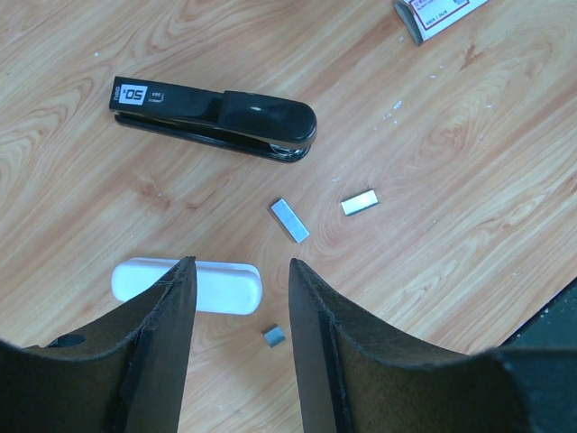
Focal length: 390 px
Question: L/R offset to the slanting black stapler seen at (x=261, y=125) from the tips, in millimetres?
Answer: right: 11 millimetres

Question: Give the along-axis distance from the fingertip plane to the slanting black stapler.
(1) 179 millimetres
(2) 125 millimetres
Answer: (2) 125 millimetres

